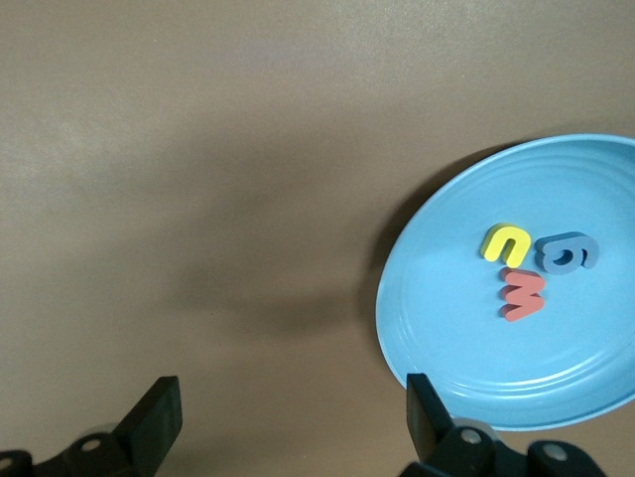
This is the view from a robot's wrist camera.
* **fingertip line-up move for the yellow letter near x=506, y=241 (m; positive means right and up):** +0.124, +0.050
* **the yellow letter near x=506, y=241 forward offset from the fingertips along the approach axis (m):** 0.073
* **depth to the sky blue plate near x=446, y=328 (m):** 0.254
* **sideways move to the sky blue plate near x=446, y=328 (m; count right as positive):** +0.096
